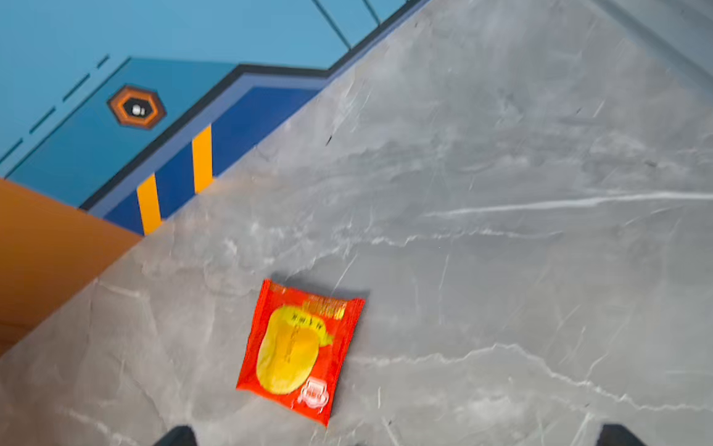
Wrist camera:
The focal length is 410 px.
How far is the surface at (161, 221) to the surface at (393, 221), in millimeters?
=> 315
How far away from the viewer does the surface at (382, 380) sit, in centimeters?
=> 29.1
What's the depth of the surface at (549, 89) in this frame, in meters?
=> 0.301
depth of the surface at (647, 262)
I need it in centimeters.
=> 22.6
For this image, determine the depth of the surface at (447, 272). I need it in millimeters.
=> 294
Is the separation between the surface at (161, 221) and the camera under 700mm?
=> yes
